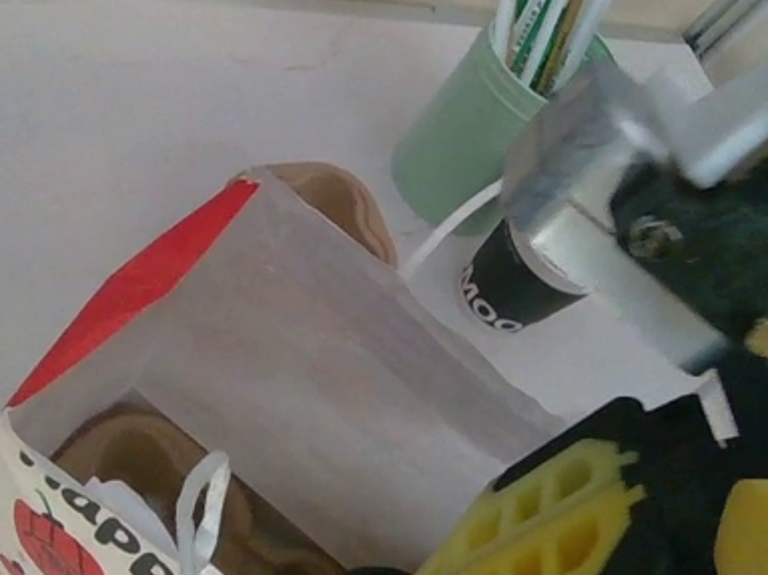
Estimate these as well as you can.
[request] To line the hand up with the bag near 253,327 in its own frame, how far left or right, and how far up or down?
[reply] The alignment correction needed for the bag near 253,327 in the end effector's frame is 0.027 meters left and 0.106 meters down.
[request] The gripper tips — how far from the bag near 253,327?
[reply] The distance separating the bag near 253,327 from the fingertips is 0.237 meters.
